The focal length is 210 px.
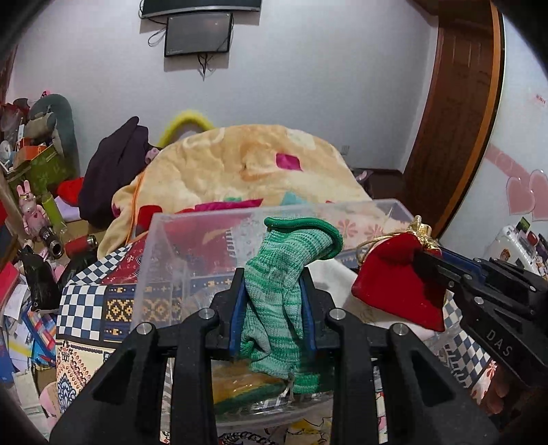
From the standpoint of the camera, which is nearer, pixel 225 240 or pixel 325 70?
pixel 225 240

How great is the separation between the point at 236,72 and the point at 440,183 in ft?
6.535

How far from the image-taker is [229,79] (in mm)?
1108

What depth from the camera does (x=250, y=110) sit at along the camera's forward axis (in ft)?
4.240

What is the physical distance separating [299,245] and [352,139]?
1.862 m

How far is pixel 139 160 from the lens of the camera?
59.7 cm

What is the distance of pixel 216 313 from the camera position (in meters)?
0.076

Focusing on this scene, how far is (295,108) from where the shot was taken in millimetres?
1367

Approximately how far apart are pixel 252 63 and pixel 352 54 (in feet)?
2.567

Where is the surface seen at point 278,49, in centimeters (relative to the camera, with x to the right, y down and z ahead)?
(2.5, -112.7, 104.0)

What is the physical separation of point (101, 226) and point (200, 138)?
0.476m

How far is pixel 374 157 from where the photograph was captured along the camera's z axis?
1.879m

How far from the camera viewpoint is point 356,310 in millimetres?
133

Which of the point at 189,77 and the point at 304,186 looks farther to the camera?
the point at 189,77

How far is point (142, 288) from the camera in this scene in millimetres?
109

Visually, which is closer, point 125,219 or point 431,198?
point 125,219

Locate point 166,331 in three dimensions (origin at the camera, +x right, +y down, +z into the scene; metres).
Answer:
(-0.044, 0.045, 0.069)

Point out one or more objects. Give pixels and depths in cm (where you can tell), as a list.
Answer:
- clear plastic bin [150, 259]
- wooden door [455, 113]
- pouch [393, 284]: 12.3 cm
- green knitted glove [284, 274]: 10.3 cm
- orange blanket [247, 168]: 61.0 cm
